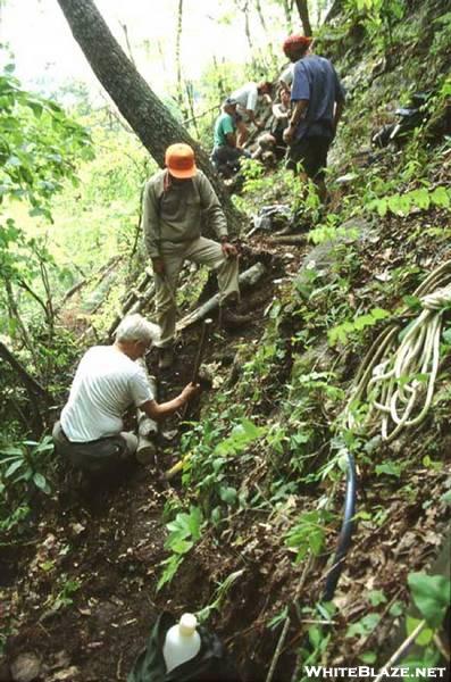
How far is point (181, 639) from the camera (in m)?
2.379
